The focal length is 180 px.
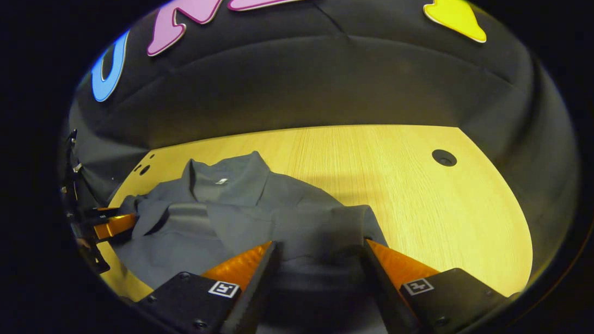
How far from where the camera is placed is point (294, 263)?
15.2 centimetres

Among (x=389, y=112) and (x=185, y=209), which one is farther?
(x=389, y=112)

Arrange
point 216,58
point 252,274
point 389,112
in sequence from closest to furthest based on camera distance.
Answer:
point 252,274
point 216,58
point 389,112

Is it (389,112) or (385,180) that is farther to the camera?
(389,112)

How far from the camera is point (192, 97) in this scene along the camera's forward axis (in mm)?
317

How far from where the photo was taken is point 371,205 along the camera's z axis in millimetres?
222

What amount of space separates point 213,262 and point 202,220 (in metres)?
0.070

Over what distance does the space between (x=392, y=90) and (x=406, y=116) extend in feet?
0.297

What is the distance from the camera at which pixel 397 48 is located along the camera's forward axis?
7.47 inches

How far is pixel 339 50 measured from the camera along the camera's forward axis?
0.220 m

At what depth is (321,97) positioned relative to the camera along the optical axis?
0.316m

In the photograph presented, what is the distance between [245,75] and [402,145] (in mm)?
342

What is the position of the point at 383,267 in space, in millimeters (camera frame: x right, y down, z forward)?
(50, 69, 79)

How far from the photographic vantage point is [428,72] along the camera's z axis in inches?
8.35

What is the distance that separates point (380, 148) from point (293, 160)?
171 mm

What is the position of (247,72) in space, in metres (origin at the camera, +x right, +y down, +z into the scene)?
(-0.096, -0.198, 0.270)

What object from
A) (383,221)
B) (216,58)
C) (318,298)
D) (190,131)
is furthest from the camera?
(190,131)

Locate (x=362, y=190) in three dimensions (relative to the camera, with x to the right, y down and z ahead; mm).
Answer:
(98, 39, 245)

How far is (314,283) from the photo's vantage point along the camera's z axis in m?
0.129

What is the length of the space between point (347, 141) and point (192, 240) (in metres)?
0.348

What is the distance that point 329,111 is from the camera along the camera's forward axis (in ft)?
1.140

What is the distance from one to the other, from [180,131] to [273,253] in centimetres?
49.3

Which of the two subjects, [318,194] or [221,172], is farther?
[221,172]
